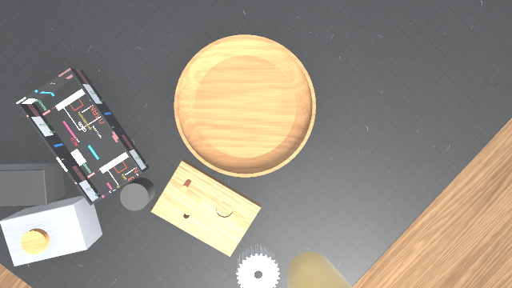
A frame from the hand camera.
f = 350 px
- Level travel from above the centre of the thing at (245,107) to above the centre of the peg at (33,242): 240 millimetres
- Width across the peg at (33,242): 24 millimetres
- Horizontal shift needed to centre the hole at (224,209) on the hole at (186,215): 41 millimetres
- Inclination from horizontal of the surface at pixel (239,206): 0°
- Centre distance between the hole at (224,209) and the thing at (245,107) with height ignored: 111 millimetres
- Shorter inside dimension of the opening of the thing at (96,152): 58 millimetres
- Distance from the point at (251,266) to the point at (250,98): 178 millimetres
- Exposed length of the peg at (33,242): 7 millimetres
